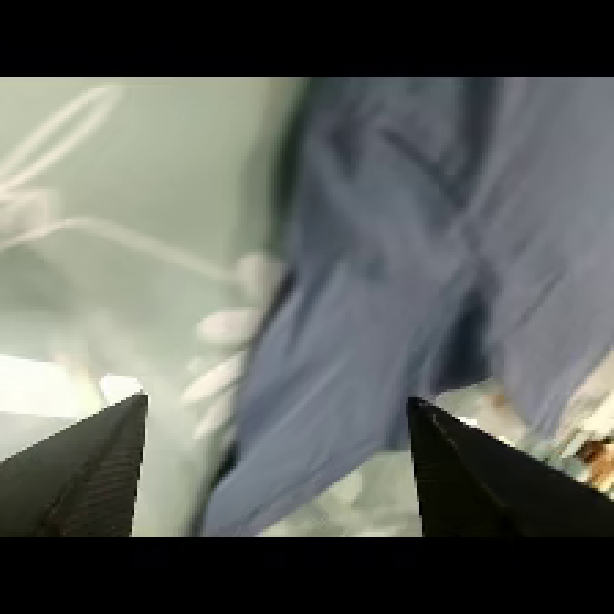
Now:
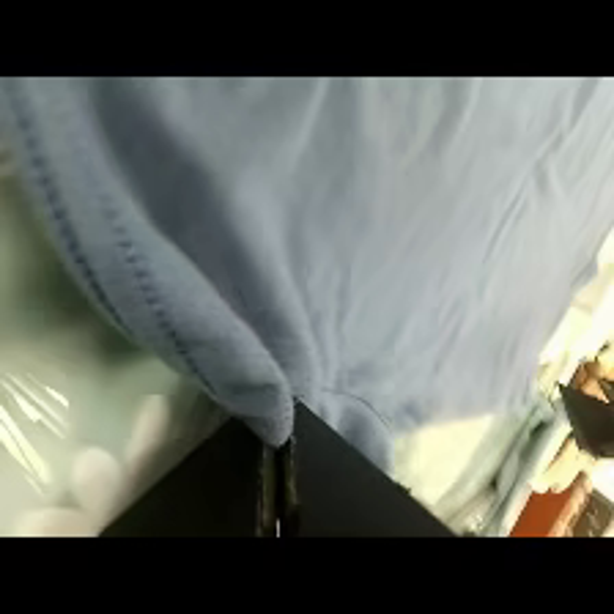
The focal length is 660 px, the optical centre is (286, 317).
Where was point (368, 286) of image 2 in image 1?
[522, 194]
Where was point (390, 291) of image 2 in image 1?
[531, 214]
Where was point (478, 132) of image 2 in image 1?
out of view
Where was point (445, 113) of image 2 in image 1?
out of view
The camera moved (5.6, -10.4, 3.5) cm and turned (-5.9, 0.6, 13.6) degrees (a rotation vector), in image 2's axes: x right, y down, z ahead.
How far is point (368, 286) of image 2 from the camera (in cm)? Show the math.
Match in image 1: (522, 194)
Lens distortion: small
Corrected for the turn = (522, 194) rotated by (5.9, -0.6, -13.6) degrees = (477, 70)
Shift in y = 70 - 286 = -216 px
Pixels from centre = 70 - 317 = -247 px
Depth = (focal length * move down - pixels from centre * move ahead) / shift = (660 * (-10.4) - (-247) * 3.5) / (-216) = (-6864 - (-864.5)) / (-216) = -5999.5 / (-216) = 27.8 cm
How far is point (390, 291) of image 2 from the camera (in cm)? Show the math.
Match in image 1: (531, 214)
Lens distortion: small
Corrected for the turn = (531, 214) rotated by (5.9, -0.6, -13.6) degrees = (490, 88)
Shift in y = 88 - 291 = -203 px
Pixels from centre = 88 - 317 = -229 px
Depth = (focal length * move down - pixels from centre * move ahead) / shift = (660 * (-10.4) - (-229) * 3.5) / (-203) = (-6864 - (-801.5)) / (-203) = -6062.5 / (-203) = 29.9 cm
